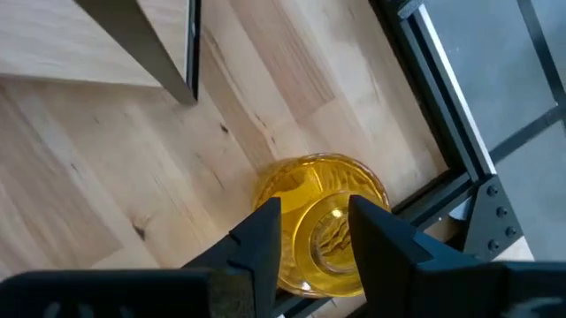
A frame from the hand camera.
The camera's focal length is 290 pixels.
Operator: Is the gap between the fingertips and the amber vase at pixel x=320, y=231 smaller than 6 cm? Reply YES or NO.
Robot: YES
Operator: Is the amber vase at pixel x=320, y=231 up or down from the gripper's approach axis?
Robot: down
